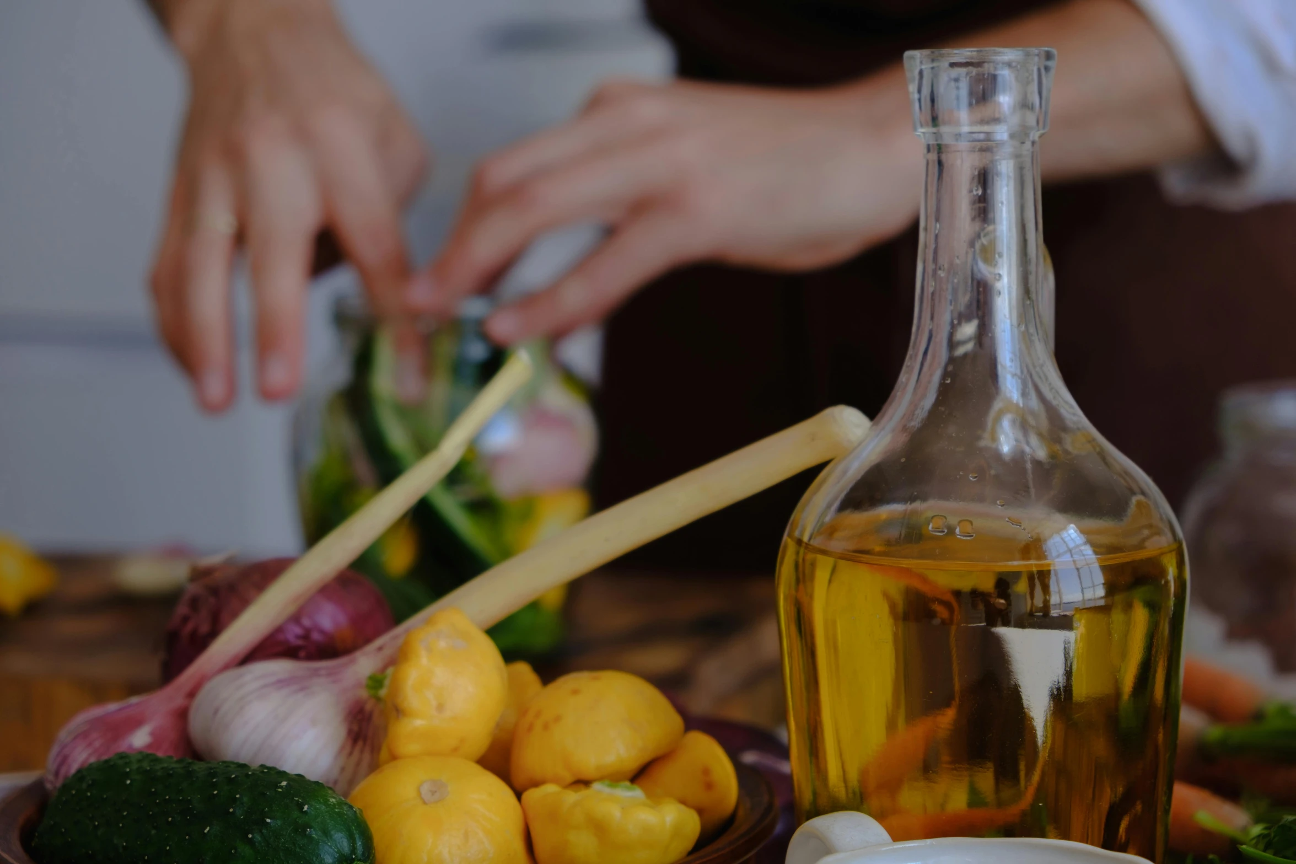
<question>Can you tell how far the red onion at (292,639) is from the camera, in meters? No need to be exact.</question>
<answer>0.71</answer>
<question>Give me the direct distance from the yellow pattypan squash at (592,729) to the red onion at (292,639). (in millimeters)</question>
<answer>134</answer>
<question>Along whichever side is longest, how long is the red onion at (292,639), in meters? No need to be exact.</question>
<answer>0.08</answer>
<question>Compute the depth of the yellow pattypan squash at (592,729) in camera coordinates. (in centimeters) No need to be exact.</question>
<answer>63</answer>
